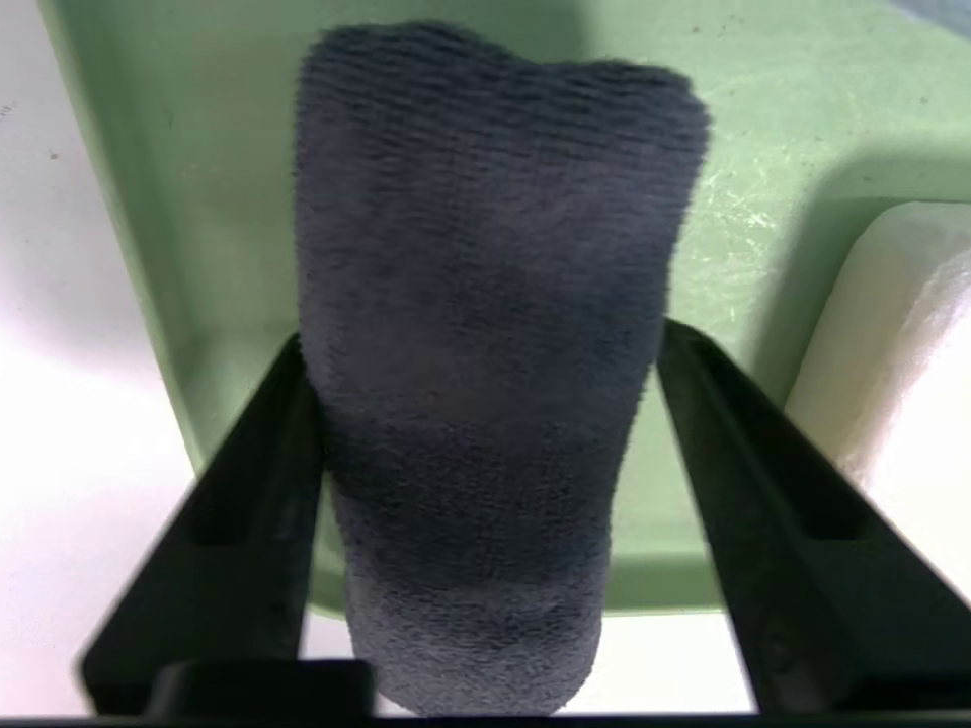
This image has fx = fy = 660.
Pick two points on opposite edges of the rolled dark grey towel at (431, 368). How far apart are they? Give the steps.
Real size: about 5.1 cm
Opposite edges: (300, 342), (637, 410)
Size in pixels = sqrt((637 - 300)^2 + (410 - 342)^2) = 344 px
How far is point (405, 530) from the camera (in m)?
0.104
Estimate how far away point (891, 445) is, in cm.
11.1
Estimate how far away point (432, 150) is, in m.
0.074
